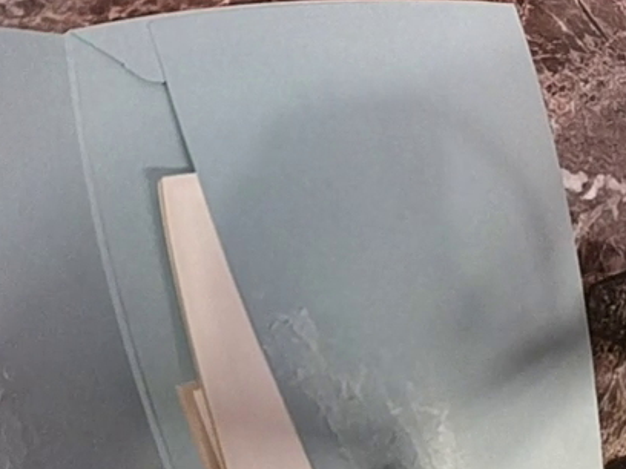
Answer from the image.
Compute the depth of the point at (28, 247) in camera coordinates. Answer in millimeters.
85 mm.

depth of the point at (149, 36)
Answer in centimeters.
9.5 cm.

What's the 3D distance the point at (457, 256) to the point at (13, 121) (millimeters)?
95 mm.

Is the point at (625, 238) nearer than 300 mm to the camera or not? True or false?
True.

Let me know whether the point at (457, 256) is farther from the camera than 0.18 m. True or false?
False.

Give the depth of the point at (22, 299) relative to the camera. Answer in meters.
0.084 m.

